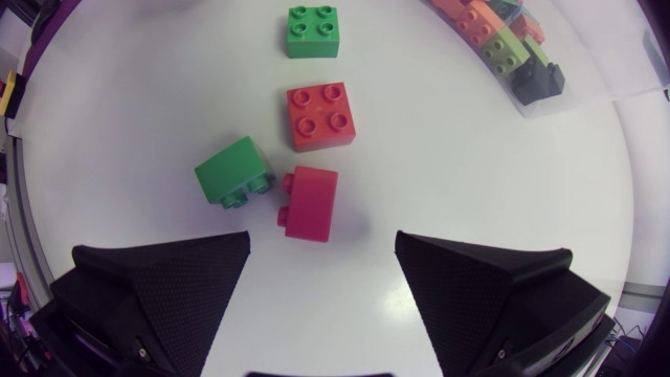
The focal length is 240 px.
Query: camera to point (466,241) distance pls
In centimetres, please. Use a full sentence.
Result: The range from the camera to point (466,241) is 13.6 centimetres.
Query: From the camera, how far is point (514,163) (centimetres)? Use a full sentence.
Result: The range from the camera to point (514,163) is 14.5 centimetres.
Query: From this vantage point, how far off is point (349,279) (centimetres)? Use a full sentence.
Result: Point (349,279) sits 13.0 centimetres from the camera.
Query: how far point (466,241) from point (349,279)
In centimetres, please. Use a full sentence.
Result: Point (349,279) lies at a distance from point (466,241) of about 8.3 centimetres.
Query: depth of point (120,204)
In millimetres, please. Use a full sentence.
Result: The range from the camera to point (120,204) is 125 millimetres.
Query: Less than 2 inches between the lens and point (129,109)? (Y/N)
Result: N
